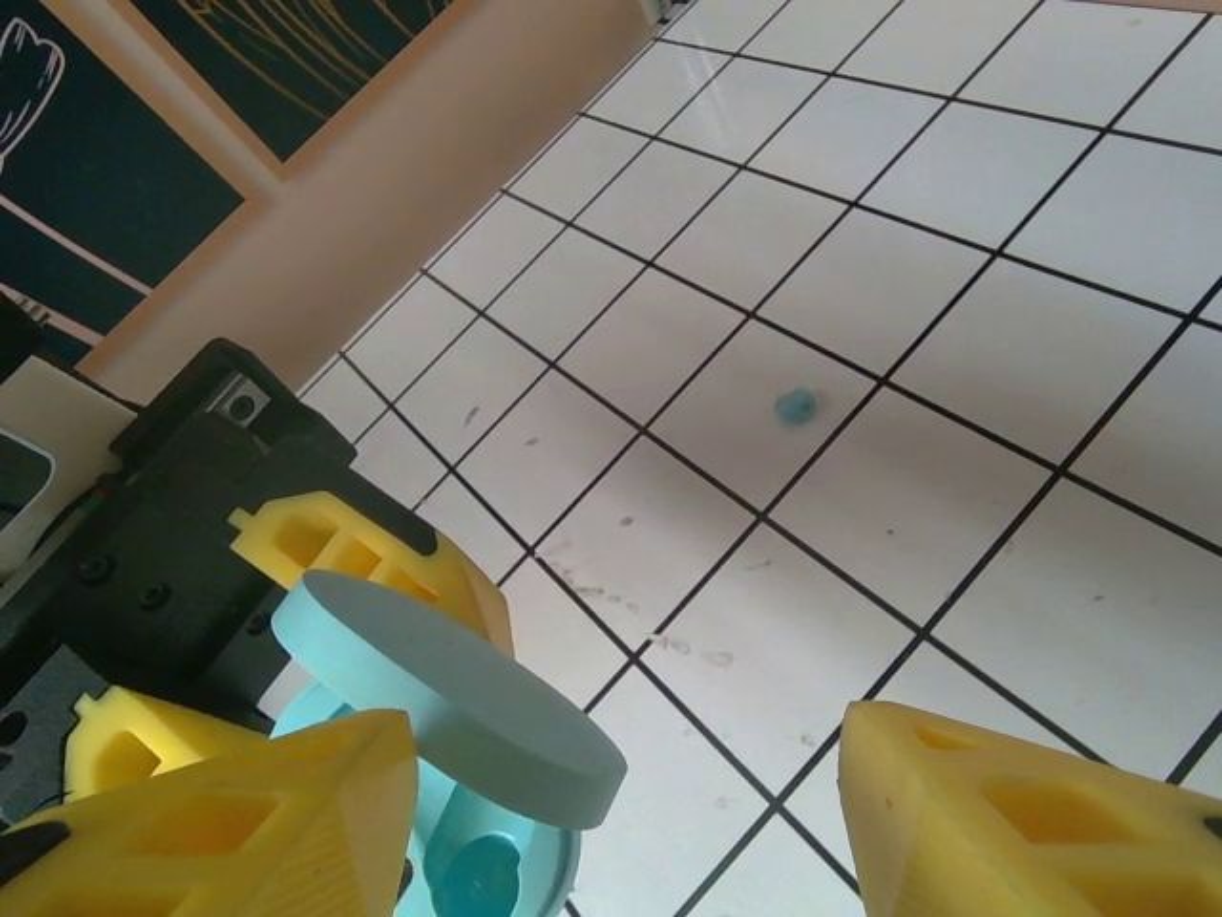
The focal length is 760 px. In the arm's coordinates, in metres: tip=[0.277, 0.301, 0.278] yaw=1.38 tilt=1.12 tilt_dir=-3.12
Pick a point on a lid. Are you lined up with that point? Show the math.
Lid: pixel (443, 692)
Going straight down, the gripper lands at: (896, 913)
Offset right in the picture ≈ -0.024 m
Offset up in the picture ≈ 0.008 m
Picture right, in the arm's axes = (cos(yaw), sin(yaw)) = (cos(1.38), sin(1.38)) = (0.190, 0.982)
Picture up, in the arm's axes = (-sin(yaw), cos(yaw)) = (-0.982, 0.190)
Move = offset right × picture right + offset up × picture up = -0.024 × (0.190, 0.982) + 0.008 × (-0.982, 0.190) = (-0.012, -0.022) m
Target = tip + move = (0.277, 0.301) + (-0.012, -0.022) = (0.265, 0.279) m
Distance to move = √((-0.012)² + (-0.022)²) = 0.025 m
Lined up (within 0.02 m)? 0.025 ≥ 0.02, so no
